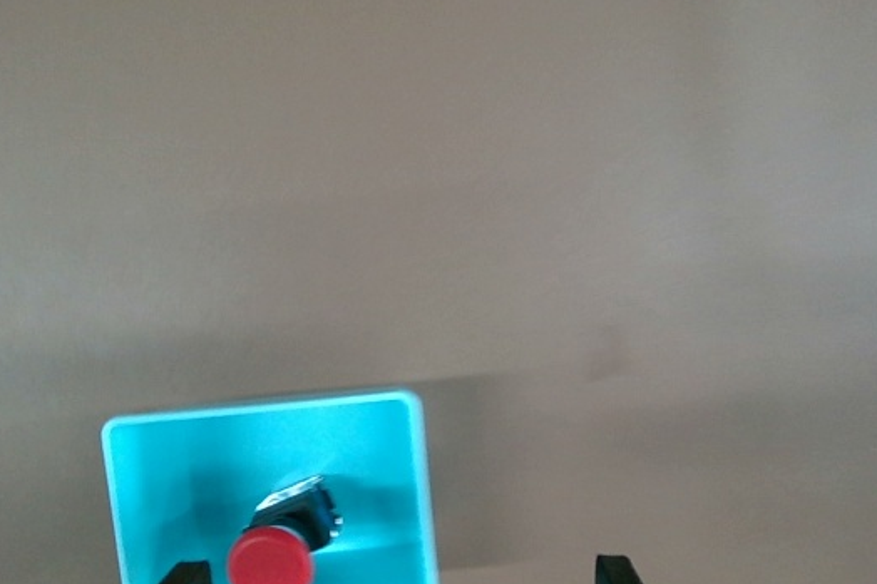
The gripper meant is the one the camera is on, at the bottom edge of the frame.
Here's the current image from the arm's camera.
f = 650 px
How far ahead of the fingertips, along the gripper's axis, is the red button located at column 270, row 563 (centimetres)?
Around 12.0 centimetres
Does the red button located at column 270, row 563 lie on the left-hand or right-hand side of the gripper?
Left
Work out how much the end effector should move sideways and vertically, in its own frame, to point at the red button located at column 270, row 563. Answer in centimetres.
6.9 centimetres left, 5.3 centimetres down
